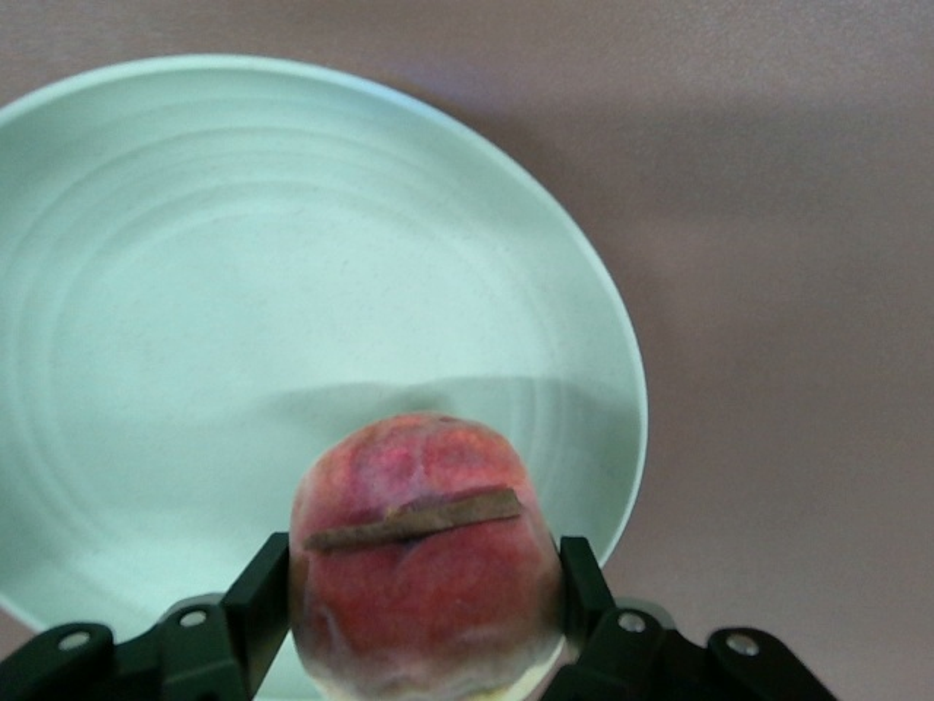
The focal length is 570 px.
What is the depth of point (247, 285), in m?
0.171
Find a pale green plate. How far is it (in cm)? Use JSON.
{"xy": [264, 256], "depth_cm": 16.7}
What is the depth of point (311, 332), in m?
0.178
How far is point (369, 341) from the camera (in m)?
0.180
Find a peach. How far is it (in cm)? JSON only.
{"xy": [440, 617], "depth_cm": 11.8}
